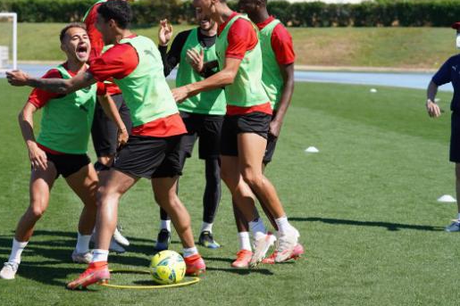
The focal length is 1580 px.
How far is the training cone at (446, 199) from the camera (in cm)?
1721.4
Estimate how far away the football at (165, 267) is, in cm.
1115.3
